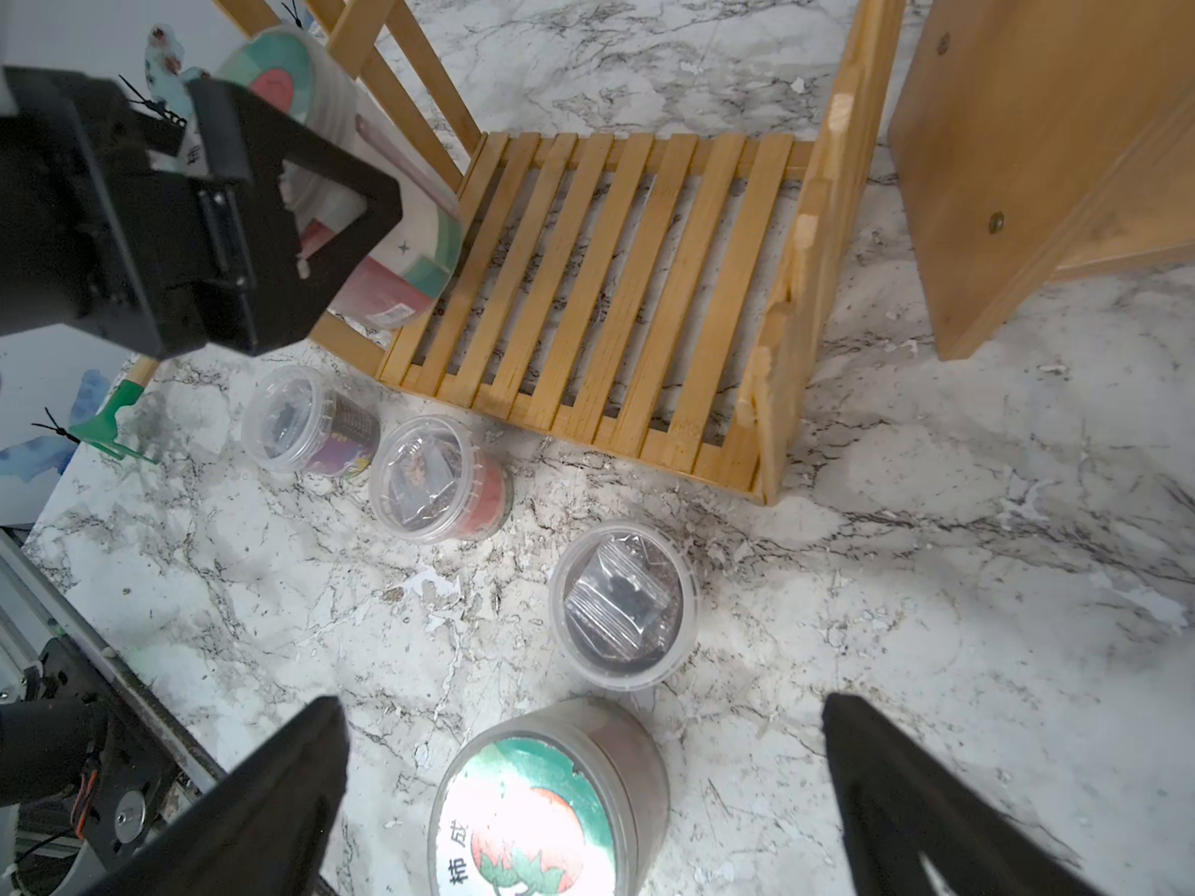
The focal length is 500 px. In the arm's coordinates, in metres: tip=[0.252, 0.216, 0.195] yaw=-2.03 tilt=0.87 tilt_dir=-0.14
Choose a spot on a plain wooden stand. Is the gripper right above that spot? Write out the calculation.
Plain wooden stand: pixel (1089, 125)
Where the gripper would land: (698, 674)
Offset right in the picture ≈ 0.147 m
Offset up in the picture ≈ 0.159 m
Picture right, in the arm's axes = (cos(yaw), sin(yaw)) = (cos(-2.03), sin(-2.03)) = (-0.443, -0.896)
Picture up, in the arm's axes = (-sin(yaw), cos(yaw)) = (0.896, -0.443)
Move = offset right × picture right + offset up × picture up = 0.147 × (-0.443, -0.896) + 0.159 × (0.896, -0.443) = (0.077, -0.202) m
Goal = tip + move = (0.252, 0.216) + (0.077, -0.202) = (0.329, 0.014) m
Distance to move = √(0.077² + (-0.202)²) = 0.216 m
Lined up (within 0.02 m)? 0.216 ≥ 0.02, so no
